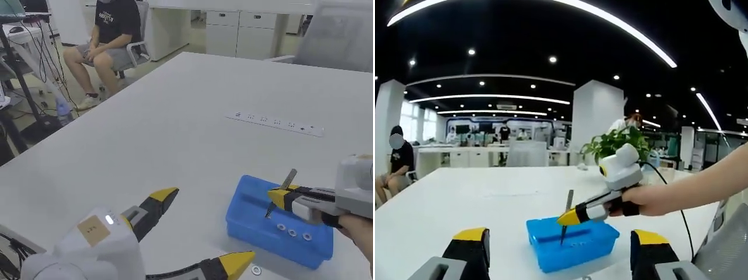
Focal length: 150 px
Q1. What's the camera depth reading for the loose washer at (586, 279)?
A1. Around 0.5 feet.

Q2. Which of these is closer to the viewer: the surface at (467, 108) or the container at (588, 246)?
A2. It's the container at (588, 246).

Q3. I need to know: is the surface at (576, 97) over 18 feet from the camera?
A3. No.

Q4. How far is the loose washer at (586, 279) away from the surface at (509, 74)?
A4. About 13.6 feet apart.

Q5. Find the distance between the surface at (445, 133) and the camera.
A5. About 14.7 feet from the camera.

